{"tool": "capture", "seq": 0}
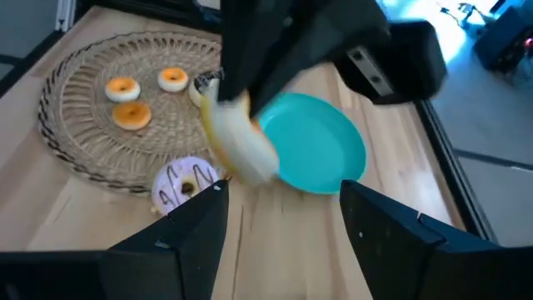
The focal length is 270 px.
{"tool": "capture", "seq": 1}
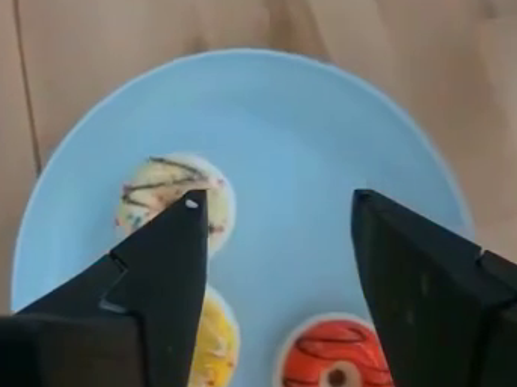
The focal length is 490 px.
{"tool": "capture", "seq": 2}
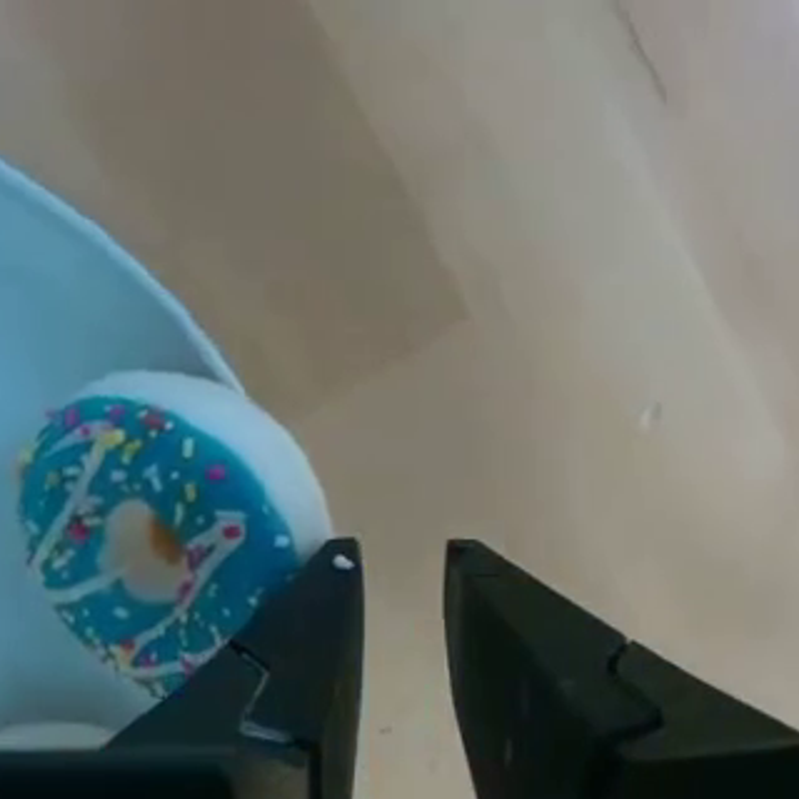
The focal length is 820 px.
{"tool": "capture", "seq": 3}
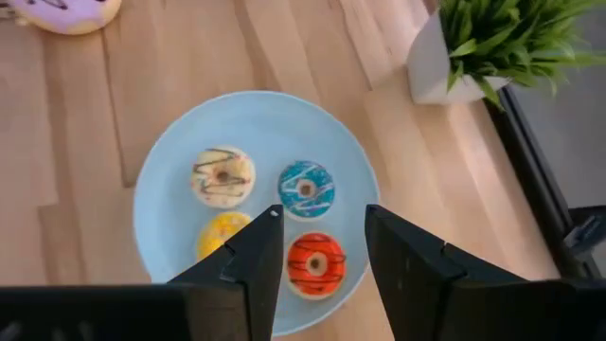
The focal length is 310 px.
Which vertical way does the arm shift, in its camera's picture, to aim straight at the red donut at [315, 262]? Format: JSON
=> {"answer": "down"}
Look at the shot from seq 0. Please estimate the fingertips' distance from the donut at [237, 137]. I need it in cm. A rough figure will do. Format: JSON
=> {"answer_cm": 3}
